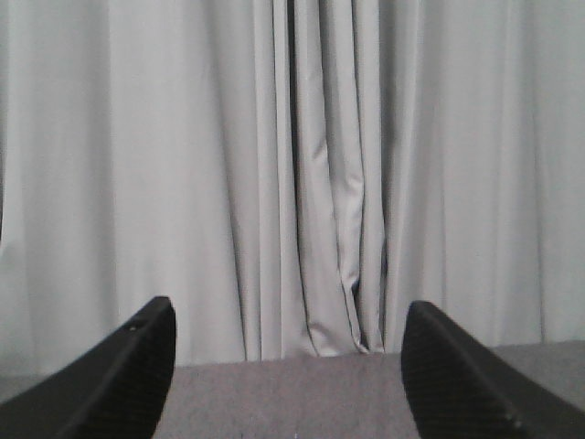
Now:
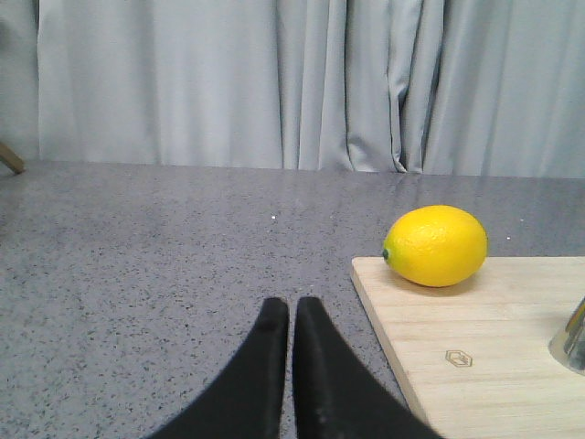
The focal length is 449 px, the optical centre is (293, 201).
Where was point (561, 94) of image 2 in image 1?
[500, 270]
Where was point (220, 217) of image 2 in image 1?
out of view
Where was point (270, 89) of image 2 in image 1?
[229, 286]
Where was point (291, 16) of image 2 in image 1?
[246, 220]
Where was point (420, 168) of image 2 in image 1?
[382, 347]
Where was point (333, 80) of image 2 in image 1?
[289, 275]
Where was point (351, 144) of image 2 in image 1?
[312, 329]
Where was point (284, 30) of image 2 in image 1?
[240, 232]
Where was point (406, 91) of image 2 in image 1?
[358, 280]
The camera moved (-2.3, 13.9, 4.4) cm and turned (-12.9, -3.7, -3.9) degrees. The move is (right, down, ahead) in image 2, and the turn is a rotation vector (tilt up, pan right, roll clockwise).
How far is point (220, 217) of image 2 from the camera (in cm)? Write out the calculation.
In image 1: out of view, so can't triangulate
Estimated depth ≈ 54.7 cm
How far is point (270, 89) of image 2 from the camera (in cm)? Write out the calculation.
In image 1: (229, 286)
Lens distortion: small
Corrected for the turn = (229, 286) rotated by (12.9, 3.7, 3.9) degrees = (257, 180)
Parallax in y = 180 - 89 = 91 px
Pixels from centre = 180 - 201 = -21 px
Depth = (focal length * move down - pixels from centre * move ahead) / parallax = (449 * 13.9 - (-21) * 4.4) / 91 = (6241.1 - (-92.4)) / 91 = 6333.5 / 91 = 69.6 cm
